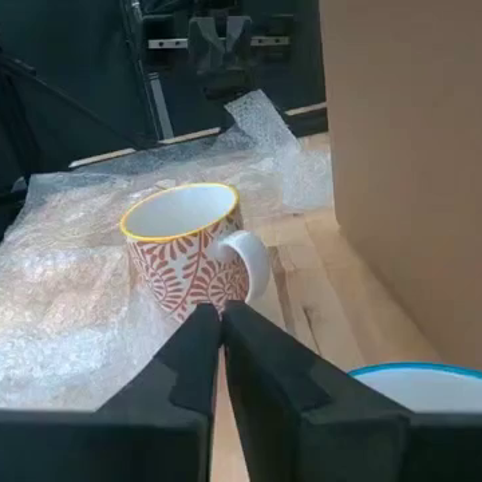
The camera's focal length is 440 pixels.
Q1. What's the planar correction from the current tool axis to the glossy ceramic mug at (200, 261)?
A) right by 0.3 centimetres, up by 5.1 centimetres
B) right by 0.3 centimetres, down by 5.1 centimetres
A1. B

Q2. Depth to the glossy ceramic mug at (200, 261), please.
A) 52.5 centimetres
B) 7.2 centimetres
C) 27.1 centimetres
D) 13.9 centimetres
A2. C

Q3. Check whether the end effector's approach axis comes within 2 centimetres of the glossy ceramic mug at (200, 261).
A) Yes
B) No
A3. B

